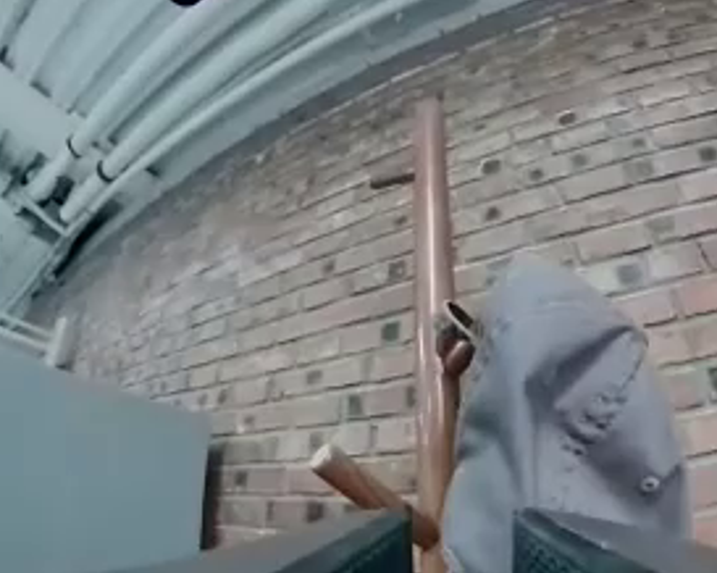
distance the surface at (119, 327) to the surface at (697, 264): 165 cm.
the surface at (639, 119) camera range: 57 cm.
the surface at (119, 327) range from camera: 138 cm.
the surface at (245, 143) depth (from camera): 145 cm.
proximity winner the surface at (642, 563) vs the surface at (468, 27): The surface at (642, 563).
estimated depth of the surface at (697, 264): 42 cm.
dist the surface at (468, 27) to the surface at (245, 143): 87 cm.
estimated depth of the surface at (169, 524): 61 cm.
